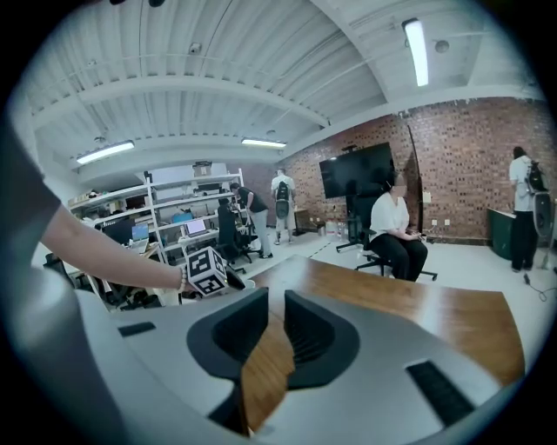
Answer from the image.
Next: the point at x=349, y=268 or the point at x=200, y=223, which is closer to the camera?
the point at x=349, y=268
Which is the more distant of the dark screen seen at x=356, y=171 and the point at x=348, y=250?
the point at x=348, y=250
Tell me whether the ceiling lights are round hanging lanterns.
No, they are long, straight light fixtures.
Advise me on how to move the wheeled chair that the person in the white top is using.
Wait until the person has stood up, then roll it slowly by its frame.
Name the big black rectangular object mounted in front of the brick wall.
It is a large flat screen, like a television.
